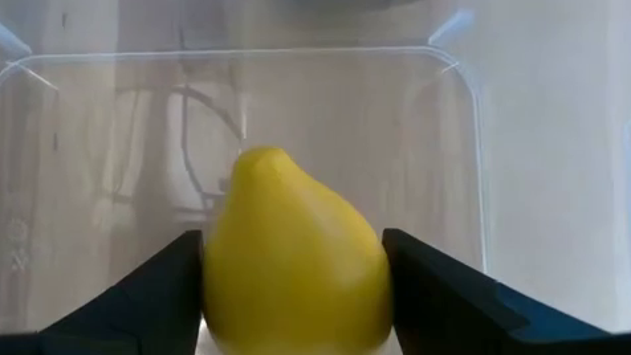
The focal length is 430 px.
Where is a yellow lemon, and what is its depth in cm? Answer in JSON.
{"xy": [294, 261], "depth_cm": 8.5}
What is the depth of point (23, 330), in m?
0.144
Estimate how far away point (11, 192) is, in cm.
14.6
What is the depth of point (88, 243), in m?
0.146
